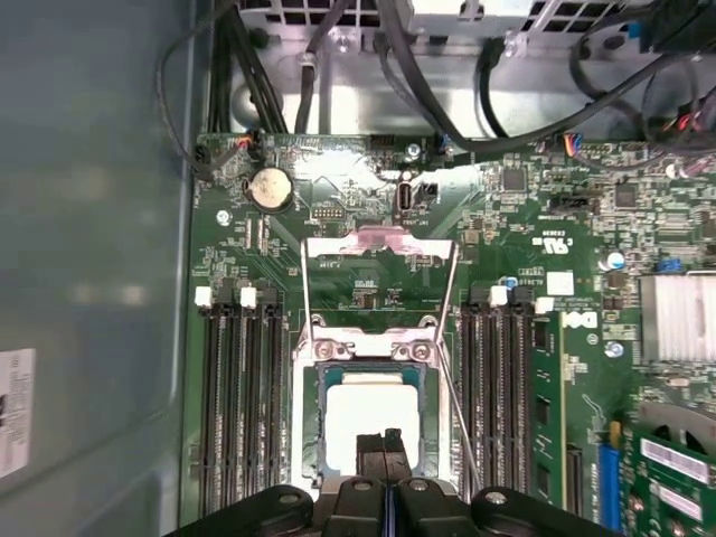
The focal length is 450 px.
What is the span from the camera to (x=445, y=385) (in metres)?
0.21

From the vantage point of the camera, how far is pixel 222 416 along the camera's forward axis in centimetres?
21.0

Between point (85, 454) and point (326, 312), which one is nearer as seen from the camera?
point (85, 454)

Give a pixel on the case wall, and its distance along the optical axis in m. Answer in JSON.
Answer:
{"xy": [91, 280], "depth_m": 0.140}

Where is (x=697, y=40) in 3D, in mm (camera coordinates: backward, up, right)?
(-177, 94, 138)

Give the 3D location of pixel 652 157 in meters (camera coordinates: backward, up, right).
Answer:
(-0.229, 0.060, 0.155)

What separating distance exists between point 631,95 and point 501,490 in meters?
0.22

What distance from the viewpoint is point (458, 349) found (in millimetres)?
216

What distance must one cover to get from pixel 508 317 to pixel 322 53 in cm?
17.3

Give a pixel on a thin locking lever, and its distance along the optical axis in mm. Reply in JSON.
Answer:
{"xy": [441, 324], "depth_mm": 213}

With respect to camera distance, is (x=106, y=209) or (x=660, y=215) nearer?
(x=106, y=209)

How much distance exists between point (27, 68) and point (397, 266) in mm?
159

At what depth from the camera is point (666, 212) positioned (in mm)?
226

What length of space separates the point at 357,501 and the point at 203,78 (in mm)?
223

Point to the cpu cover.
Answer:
(380, 238)

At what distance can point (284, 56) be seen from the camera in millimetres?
247

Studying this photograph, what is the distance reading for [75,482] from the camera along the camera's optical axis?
0.437ft

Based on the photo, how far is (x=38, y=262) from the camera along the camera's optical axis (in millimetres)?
115

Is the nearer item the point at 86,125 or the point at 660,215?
the point at 86,125

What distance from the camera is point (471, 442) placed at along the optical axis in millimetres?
212
